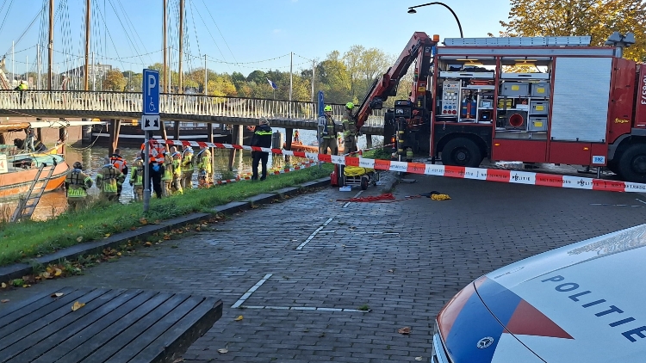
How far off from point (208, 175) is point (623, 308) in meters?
23.6

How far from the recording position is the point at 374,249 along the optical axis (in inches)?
317

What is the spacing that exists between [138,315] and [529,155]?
42.7 feet

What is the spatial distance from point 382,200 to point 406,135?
15.5ft

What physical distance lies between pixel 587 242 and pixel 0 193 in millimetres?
22591

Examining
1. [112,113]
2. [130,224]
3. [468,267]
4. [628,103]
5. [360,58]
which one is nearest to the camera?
[468,267]

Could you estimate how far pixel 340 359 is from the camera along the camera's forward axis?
4378mm

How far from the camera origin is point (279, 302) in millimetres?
5712

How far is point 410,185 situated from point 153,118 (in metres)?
7.75

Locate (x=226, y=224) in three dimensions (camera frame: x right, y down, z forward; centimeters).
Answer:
(-162, 73, 1007)

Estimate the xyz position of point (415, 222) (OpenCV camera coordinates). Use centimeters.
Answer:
(159, 70, 1012)

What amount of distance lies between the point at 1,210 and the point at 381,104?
1204 cm

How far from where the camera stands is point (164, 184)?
20048 millimetres

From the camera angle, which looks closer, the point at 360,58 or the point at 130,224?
the point at 130,224

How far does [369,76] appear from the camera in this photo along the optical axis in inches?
3071

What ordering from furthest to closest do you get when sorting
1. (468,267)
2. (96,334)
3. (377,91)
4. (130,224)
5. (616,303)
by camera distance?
(377,91), (130,224), (468,267), (96,334), (616,303)

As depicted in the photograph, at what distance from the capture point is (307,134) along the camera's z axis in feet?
190

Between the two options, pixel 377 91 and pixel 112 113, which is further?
pixel 112 113

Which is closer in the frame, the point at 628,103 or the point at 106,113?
the point at 628,103

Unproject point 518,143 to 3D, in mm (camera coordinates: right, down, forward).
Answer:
(5040, -985, 15040)

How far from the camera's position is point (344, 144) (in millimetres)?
18221

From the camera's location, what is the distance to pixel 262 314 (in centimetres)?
537

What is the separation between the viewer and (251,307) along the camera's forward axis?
5.58m
